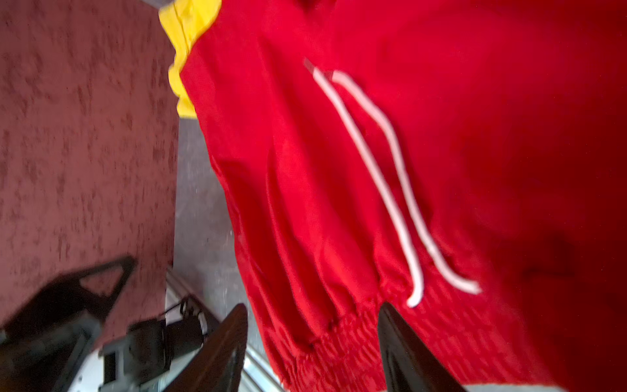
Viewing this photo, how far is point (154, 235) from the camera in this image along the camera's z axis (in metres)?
0.648

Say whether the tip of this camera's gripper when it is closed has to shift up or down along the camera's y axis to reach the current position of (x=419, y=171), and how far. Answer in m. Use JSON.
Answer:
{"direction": "up", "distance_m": 0.065}

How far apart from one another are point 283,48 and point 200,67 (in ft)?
0.734

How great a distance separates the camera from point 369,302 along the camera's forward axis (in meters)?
0.190

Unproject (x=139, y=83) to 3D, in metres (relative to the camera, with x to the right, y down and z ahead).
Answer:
(-0.476, -0.283, 0.614)

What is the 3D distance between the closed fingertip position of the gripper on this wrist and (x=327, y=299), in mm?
130

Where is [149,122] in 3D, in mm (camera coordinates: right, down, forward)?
(-463, -186, 633)

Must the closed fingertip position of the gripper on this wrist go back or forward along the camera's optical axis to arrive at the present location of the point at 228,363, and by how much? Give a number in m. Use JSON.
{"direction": "back", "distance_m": 0.019}

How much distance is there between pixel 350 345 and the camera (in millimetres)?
195

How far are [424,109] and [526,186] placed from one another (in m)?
0.079

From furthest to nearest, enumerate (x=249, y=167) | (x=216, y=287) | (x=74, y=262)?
(x=74, y=262) > (x=216, y=287) > (x=249, y=167)

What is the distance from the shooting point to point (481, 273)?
146 mm

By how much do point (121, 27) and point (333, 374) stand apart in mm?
858

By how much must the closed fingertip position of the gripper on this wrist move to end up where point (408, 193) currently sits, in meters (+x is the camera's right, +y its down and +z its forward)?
(0.079, -0.049, 0.080)

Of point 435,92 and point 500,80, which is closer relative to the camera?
point 500,80

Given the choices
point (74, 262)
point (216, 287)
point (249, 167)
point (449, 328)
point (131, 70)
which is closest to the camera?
point (449, 328)

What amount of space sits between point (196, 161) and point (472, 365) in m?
0.562

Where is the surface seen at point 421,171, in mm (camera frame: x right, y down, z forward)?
(88, -14, 173)

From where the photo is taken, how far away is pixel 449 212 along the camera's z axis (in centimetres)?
16.0

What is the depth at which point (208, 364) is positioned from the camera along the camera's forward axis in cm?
6.3

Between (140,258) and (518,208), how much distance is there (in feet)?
2.634

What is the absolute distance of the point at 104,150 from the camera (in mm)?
566

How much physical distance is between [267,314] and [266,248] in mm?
67

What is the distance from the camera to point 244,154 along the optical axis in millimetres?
348

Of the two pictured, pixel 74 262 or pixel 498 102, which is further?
pixel 74 262

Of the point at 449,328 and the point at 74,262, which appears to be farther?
the point at 74,262

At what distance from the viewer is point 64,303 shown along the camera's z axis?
0.231 m
